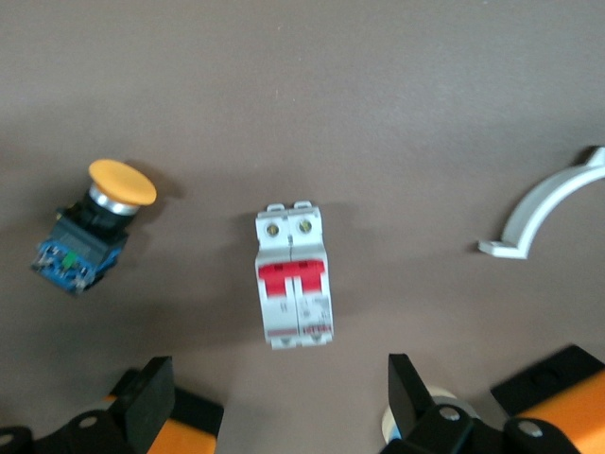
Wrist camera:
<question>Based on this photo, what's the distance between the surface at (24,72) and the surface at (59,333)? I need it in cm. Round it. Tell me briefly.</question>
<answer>Around 17 cm.</answer>
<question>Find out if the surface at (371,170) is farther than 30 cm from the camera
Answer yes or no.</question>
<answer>No</answer>
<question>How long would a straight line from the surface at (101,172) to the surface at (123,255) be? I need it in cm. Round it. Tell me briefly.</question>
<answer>About 7 cm, straight-line.</answer>
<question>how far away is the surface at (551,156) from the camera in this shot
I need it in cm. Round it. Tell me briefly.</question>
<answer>Somewhere near 24 cm.</answer>
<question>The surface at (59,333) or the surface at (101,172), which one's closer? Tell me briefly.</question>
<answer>That would be the surface at (101,172).</answer>
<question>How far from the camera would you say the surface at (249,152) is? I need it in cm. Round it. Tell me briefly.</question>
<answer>Somewhere near 23 cm.</answer>
